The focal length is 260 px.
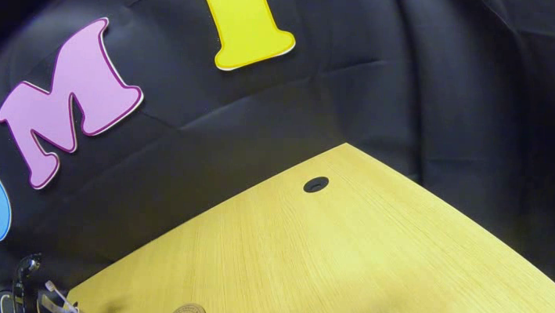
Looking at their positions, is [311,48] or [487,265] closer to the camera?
[487,265]

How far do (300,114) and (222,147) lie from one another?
0.611 feet

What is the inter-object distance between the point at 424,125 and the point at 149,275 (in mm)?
709

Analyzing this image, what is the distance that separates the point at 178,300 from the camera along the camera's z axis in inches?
12.95

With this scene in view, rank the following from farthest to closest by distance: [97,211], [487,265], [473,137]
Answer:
[97,211], [473,137], [487,265]

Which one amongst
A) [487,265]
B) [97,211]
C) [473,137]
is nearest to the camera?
[487,265]

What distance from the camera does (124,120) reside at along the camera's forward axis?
0.450m

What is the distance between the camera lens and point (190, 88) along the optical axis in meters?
0.473

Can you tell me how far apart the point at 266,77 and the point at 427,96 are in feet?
1.124

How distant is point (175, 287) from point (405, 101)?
2.104ft

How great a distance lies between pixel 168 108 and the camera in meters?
0.475

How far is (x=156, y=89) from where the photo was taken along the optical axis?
1.480 feet

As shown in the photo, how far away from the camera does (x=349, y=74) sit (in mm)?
534

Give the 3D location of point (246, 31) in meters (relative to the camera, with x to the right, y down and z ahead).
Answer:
(-0.069, -0.291, 0.453)

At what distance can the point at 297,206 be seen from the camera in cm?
44.7

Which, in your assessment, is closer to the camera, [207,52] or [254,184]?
[207,52]

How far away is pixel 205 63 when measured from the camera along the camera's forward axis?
0.461 m

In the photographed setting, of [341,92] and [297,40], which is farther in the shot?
[341,92]

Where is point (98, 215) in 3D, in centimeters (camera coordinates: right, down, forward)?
(-45.4, 12.6, 50.0)

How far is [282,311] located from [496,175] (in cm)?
53.7

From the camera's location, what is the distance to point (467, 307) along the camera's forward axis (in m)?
0.150

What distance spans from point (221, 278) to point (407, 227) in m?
0.292

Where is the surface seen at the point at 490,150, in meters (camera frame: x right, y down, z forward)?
(0.443, -0.049, 0.401)
